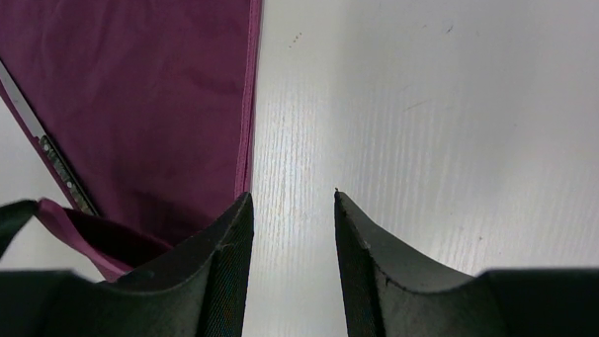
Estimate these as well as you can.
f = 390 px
<question>am i left of the knife
A. No
B. Yes</question>
<answer>A. No</answer>
<question>Depth of the knife from the viewer?
A. 0.240 meters
B. 0.392 meters</question>
<answer>B. 0.392 meters</answer>
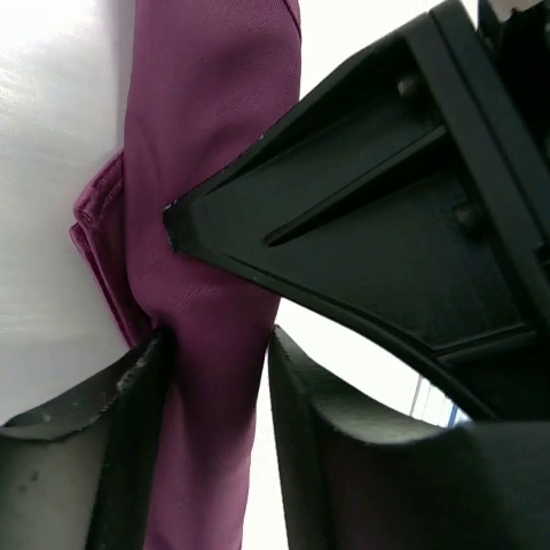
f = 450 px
<question>Depth of the cloth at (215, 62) from the viewer?
A. 0.228 meters
B. 0.116 meters</question>
<answer>B. 0.116 meters</answer>
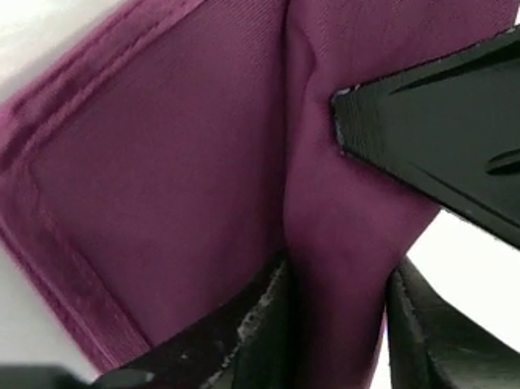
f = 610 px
<question>Depth of the cloth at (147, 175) from the viewer?
A. 0.119 meters
B. 0.062 meters
C. 0.226 meters
D. 0.429 meters</question>
<answer>A. 0.119 meters</answer>
